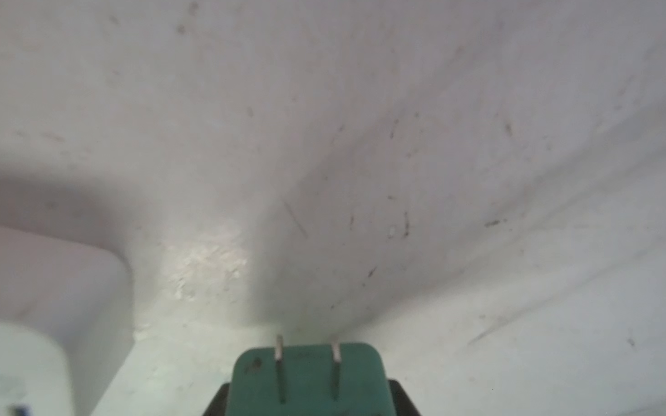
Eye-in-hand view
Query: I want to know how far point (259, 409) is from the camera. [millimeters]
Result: ~67 millimeters
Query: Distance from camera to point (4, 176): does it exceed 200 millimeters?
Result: nope
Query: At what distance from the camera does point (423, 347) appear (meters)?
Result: ~0.121 meters
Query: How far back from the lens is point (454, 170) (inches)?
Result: ~3.6 inches
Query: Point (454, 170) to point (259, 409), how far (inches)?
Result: ~3.1 inches
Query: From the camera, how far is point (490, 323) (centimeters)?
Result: ~11.9 centimeters
